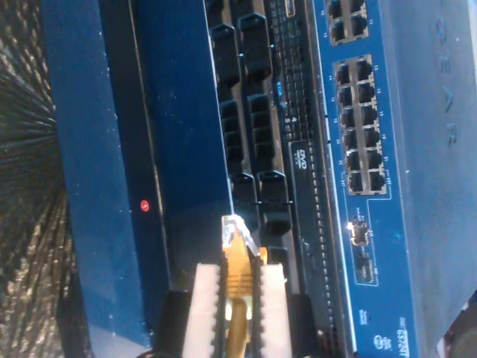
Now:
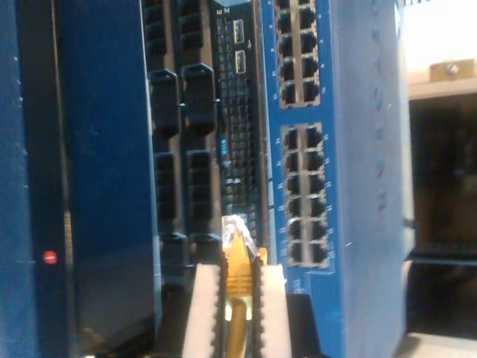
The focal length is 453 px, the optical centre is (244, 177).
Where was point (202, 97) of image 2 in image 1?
[257, 45]
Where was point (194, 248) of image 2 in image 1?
[261, 186]
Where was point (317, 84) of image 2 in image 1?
[365, 17]
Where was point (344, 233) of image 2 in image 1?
[401, 160]
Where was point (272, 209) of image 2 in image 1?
[329, 144]
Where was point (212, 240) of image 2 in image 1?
[276, 176]
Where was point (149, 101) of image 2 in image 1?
[212, 56]
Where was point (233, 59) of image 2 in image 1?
[283, 3]
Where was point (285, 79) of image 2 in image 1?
[334, 16]
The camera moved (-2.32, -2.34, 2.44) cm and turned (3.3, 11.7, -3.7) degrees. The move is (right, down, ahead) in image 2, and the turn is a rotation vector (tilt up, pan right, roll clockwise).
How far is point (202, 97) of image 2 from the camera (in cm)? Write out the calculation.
In image 1: (257, 45)
Lens distortion: small
With the camera's turn undone = (257, 45) rotated by (-3.3, -11.7, 3.7) degrees = (172, 70)
Disparity in x = 172 - 202 = -30 px
Pixels from centre = 172 - 244 = -72 px
Depth = (focal length * move right - pixels from centre * move ahead) / disparity = (453 * (-2.32) - (-72) * 2.44) / (-30) = (-1050.96 - (-175.68)) / (-30) = -875.28 / (-30) = 29.2 cm
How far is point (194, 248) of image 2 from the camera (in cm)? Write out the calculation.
In image 1: (261, 186)
Lens distortion: small
With the camera's turn undone = (261, 186) rotated by (-3.3, -11.7, 3.7) degrees = (166, 211)
Disparity in y = 211 - 248 = -37 px
Pixels from centre = 211 - 177 = 34 px
Depth = (focal length * move down - pixels from centre * move ahead) / disparity = (453 * (-2.34) - 34 * 2.44) / (-37) = (-1060.02 - 82.96) / (-37) = -1142.98 / (-37) = 30.9 cm
